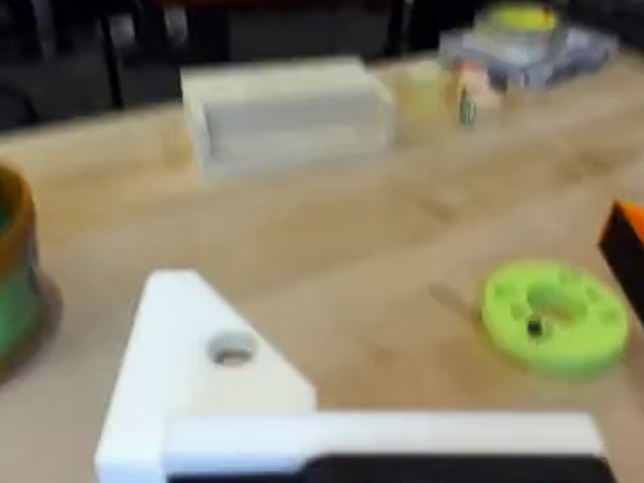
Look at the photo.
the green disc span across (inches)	3
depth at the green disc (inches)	16
